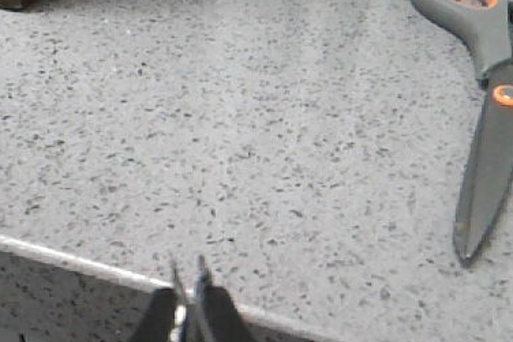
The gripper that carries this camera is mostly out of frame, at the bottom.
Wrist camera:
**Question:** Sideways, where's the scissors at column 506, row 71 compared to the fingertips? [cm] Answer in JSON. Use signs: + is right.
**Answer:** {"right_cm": 11.6}

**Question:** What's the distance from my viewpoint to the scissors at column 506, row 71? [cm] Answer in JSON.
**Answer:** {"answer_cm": 25.1}

